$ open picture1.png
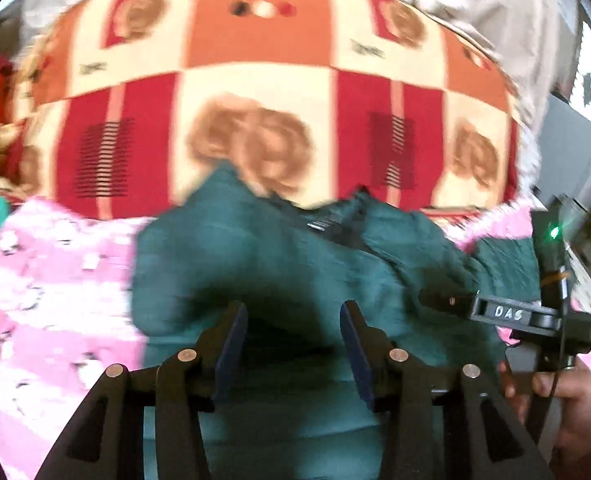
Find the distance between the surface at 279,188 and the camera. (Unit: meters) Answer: 0.390 meters
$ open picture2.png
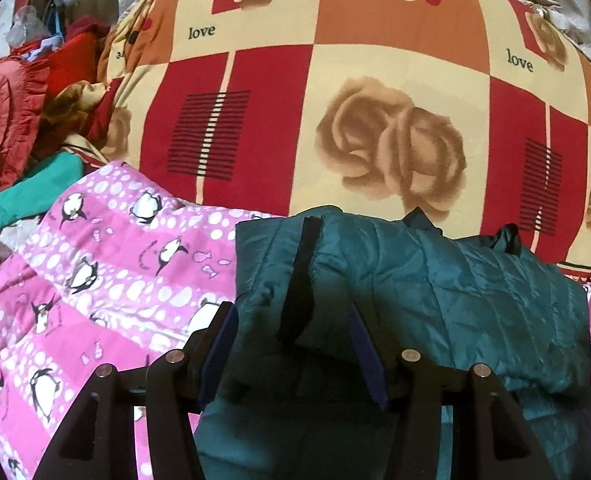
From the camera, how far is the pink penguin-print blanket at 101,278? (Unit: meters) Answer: 0.216 meters
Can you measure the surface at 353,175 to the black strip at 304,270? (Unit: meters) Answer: 0.177 meters
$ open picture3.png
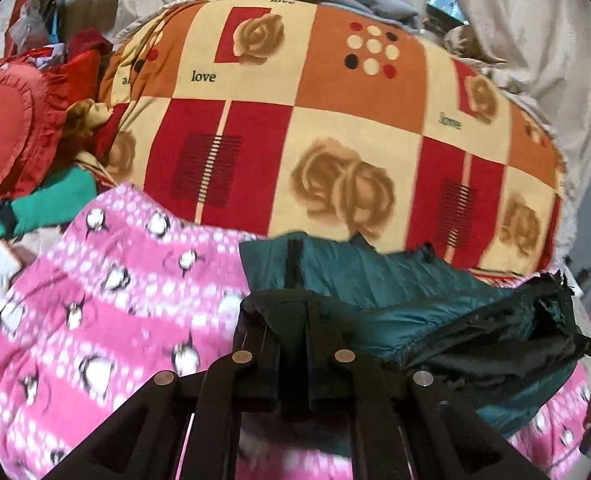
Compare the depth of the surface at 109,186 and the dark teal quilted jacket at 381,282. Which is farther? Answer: The surface at 109,186
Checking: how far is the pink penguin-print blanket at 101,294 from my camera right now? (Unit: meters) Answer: 0.266 meters
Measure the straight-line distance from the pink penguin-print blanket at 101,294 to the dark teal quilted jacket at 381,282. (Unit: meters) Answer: 0.384 meters
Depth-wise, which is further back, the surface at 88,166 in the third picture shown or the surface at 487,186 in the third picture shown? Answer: The surface at 487,186 in the third picture shown
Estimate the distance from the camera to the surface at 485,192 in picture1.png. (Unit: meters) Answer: 0.475 meters
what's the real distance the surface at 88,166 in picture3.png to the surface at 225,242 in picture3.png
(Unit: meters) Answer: 0.317 meters
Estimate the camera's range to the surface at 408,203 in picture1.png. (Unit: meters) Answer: 0.443 meters
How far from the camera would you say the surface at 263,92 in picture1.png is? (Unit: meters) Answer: 0.345 meters
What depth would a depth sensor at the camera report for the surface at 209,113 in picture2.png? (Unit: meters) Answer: 0.325 meters
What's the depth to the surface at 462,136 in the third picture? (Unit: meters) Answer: 0.420 meters
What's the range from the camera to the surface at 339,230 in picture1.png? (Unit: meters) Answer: 0.364 meters
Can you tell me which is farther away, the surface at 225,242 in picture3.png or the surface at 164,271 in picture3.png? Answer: The surface at 225,242 in picture3.png
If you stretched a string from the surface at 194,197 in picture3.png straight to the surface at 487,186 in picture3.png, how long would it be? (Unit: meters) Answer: 0.620 meters
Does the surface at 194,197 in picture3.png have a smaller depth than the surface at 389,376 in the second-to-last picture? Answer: No
